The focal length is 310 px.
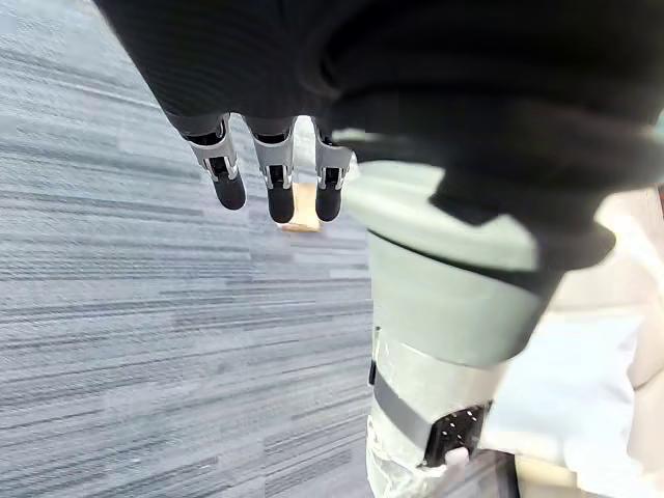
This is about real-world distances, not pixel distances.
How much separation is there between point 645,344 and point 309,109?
1053mm

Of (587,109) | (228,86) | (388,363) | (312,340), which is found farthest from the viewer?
(312,340)

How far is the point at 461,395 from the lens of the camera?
9.1cm

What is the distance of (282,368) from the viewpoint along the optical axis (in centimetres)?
61.4

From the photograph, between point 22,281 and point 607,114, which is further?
point 22,281

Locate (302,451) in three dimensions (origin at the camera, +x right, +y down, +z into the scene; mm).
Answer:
(-74, 377, 614)

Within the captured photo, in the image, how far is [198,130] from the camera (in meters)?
0.101

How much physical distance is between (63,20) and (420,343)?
0.731 m

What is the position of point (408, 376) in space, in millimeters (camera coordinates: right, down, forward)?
(20, 35, 94)

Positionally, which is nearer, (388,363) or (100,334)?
(388,363)

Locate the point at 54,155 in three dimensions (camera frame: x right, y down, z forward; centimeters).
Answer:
(-42.4, -15.3, 46.5)

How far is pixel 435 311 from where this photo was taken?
7.2cm

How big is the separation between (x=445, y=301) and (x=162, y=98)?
0.084m

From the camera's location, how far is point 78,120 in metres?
0.486

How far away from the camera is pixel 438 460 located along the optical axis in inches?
4.07

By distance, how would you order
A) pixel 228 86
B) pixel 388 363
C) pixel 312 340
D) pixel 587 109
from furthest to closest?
pixel 312 340 > pixel 388 363 > pixel 228 86 > pixel 587 109

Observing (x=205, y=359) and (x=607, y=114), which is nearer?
(x=607, y=114)

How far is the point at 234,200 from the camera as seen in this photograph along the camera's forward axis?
0.172 m

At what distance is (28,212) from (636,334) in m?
1.239

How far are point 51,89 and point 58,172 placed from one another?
0.432 ft

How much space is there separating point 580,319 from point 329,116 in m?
1.025

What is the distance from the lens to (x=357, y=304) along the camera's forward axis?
2.405 ft

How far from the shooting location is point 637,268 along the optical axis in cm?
84.0
